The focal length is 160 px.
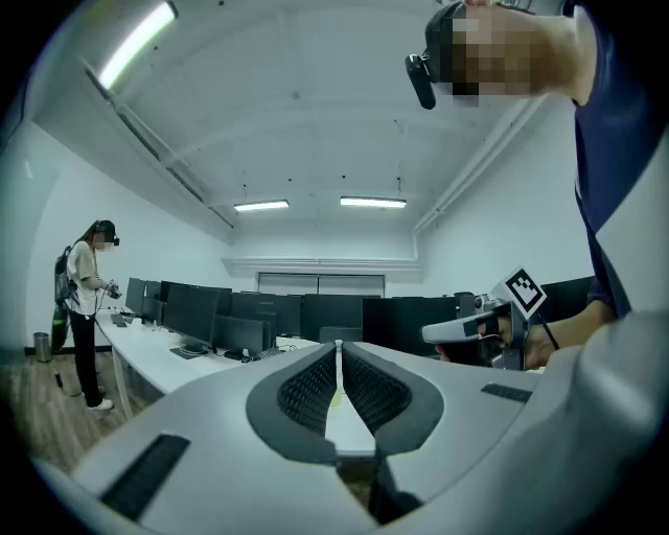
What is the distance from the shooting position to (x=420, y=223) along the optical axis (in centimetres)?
318.4

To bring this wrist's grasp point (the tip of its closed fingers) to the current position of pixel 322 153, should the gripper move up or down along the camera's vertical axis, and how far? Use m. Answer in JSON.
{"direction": "up", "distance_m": 1.936}

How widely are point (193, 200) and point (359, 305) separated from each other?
413.7 centimetres

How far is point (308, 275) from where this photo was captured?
4.186 m

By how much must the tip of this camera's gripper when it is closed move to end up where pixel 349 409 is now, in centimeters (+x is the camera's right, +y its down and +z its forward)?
(4.6, 49.2, 36.5)

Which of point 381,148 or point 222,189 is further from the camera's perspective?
point 222,189

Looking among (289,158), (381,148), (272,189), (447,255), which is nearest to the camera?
(381,148)

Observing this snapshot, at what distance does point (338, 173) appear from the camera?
2728 mm

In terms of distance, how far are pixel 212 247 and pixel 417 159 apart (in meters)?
4.850

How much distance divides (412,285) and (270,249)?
384.9 cm

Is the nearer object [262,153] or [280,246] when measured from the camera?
[262,153]

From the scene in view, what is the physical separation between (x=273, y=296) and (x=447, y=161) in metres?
3.309

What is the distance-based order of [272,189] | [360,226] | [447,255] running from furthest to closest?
[360,226] → [272,189] → [447,255]

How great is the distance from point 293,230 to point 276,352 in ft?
11.853

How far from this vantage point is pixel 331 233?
3.921 meters

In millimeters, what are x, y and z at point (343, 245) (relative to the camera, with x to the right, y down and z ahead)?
(193, -506, 3830)

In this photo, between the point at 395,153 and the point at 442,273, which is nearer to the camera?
the point at 395,153

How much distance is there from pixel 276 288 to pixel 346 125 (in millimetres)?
3941

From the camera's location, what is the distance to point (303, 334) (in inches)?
46.39

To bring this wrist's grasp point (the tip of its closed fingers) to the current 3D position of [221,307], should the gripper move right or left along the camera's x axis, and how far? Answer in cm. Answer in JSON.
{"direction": "left", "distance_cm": 91.0}

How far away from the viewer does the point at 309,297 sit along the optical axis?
4.082 feet

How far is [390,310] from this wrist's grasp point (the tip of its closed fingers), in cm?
70.7

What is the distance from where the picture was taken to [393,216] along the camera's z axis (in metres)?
3.782

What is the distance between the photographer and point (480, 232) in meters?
1.927

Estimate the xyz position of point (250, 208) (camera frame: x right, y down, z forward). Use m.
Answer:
(-1.664, -1.121, 2.771)

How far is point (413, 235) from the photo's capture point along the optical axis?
352.0cm

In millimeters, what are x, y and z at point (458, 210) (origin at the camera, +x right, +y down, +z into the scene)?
(2297, -1033, 2427)
